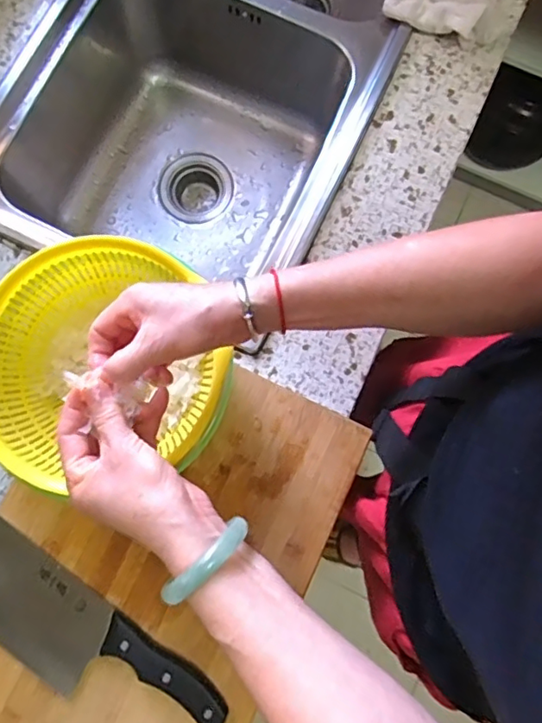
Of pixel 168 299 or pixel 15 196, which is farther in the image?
pixel 15 196

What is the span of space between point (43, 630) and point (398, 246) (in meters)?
0.453

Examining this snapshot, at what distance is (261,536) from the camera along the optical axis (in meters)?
0.548

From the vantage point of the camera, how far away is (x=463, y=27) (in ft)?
1.986

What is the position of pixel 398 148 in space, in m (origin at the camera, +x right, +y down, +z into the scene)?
(0.144, -0.243, 0.621)

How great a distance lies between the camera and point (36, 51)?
62.3 centimetres

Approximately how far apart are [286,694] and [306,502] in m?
0.227

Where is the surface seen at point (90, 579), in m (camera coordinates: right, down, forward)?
(-0.167, 0.196, 0.540)

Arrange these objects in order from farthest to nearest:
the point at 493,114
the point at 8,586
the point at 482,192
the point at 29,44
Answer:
the point at 482,192 > the point at 493,114 > the point at 29,44 > the point at 8,586

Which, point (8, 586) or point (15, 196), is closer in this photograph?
point (8, 586)

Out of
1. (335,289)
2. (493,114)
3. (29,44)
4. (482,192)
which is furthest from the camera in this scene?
(482,192)

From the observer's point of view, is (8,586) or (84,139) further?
(84,139)

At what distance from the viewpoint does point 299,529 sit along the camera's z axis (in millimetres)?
550

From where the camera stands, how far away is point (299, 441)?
1.842ft

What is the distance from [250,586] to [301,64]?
636 millimetres

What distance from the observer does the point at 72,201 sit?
0.786 meters

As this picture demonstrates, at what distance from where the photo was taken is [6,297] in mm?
484

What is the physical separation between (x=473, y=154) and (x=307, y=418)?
1.023 metres

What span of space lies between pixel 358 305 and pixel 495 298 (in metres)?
0.085

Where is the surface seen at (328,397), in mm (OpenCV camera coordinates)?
(58, 34, 589)

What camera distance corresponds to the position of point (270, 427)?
0.562m

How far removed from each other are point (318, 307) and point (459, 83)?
1.384ft

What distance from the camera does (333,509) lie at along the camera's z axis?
1.815 ft
